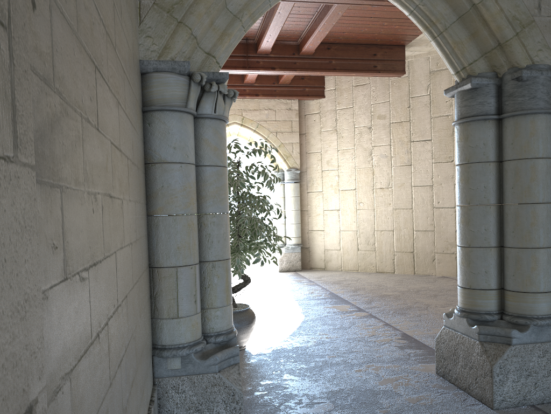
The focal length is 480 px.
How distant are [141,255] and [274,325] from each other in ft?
9.04

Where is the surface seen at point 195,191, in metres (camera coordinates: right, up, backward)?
(-0.38, 0.18, -2.22)

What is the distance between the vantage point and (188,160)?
2.17 m

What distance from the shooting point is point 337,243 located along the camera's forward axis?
26.6 feet

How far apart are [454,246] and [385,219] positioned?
1.13 meters

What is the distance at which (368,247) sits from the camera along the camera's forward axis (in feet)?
25.5

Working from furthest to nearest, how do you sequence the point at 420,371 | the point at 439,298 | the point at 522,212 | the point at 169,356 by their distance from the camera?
1. the point at 439,298
2. the point at 420,371
3. the point at 522,212
4. the point at 169,356

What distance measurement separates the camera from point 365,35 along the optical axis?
6302 millimetres

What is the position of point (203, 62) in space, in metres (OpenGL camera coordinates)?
(-0.35, 0.81, -2.31)

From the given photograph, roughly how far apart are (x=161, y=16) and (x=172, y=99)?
14.7 inches

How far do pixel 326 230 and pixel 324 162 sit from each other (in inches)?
45.8

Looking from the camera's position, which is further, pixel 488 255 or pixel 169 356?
pixel 488 255

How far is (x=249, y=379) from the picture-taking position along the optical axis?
119 inches

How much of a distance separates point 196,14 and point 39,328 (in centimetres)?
191

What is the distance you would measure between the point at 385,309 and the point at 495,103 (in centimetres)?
283

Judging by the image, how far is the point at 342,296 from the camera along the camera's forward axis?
5770 mm

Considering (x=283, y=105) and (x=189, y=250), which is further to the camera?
(x=283, y=105)

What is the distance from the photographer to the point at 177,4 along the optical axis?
2128 mm

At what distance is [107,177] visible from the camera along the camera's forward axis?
111 centimetres

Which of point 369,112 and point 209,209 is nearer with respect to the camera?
point 209,209

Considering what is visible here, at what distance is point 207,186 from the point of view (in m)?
2.31

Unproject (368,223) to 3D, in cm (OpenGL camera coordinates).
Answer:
(151, 9, -777)

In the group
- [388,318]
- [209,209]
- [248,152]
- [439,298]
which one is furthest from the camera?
[439,298]
